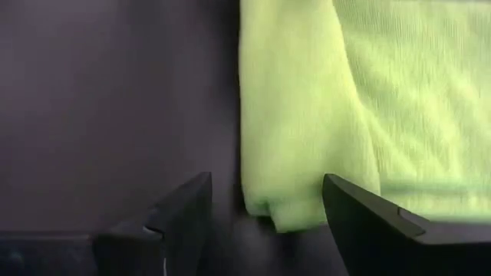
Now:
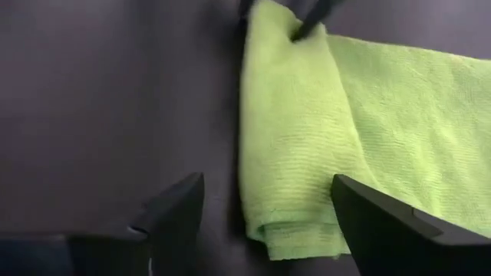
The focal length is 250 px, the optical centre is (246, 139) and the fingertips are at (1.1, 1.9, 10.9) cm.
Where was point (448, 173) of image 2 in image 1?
[466, 130]
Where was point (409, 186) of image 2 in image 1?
[426, 147]
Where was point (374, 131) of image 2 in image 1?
[385, 92]
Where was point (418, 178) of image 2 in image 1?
[435, 138]
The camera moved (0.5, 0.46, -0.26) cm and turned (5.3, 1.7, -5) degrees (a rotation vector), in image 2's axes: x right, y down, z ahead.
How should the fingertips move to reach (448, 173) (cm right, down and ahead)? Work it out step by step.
Match in image 1: (466, 130)
Lens distortion: small
With the camera's turn undone = (466, 130) rotated by (-5.3, -1.7, 5) degrees = (453, 172)
Parallax in x = 453 − 448 = 5 px, too small to triangulate
Depth ≈ 16.1 cm
Right of the camera ≈ 13.2 cm
Down from the camera ≈ 2.3 cm
Offset = (right, down, depth) − fingertips = (13.2, 2.3, 16.1) − (1.1, 1.9, 10.9) = (12.1, 0.4, 5.2) cm
Is that point where the fingertips would close? no
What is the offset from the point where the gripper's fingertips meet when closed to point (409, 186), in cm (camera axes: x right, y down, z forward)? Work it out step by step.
Match in image 1: (426, 147)
Lens distortion: small
With the camera's turn undone = (426, 147) rotated by (-5.3, -1.7, 5) degrees = (414, 185)
Parallax in x = 414 − 409 = 5 px, too small to triangulate
Depth ≈ 15.1 cm
Right of the camera = (x − centre x) × depth ÷ focal length = (409 − 246) × 15.1 ÷ 250 = 9.8 cm
Down from the camera = (y − centre y) × depth ÷ focal length = (186 − 139) × 15.1 ÷ 250 = 2.8 cm
Offset = (right, down, depth) − fingertips = (9.8, 2.8, 15.1) − (1.1, 1.9, 10.9) = (8.7, 0.9, 4.2) cm
Is that point where the fingertips would close? no
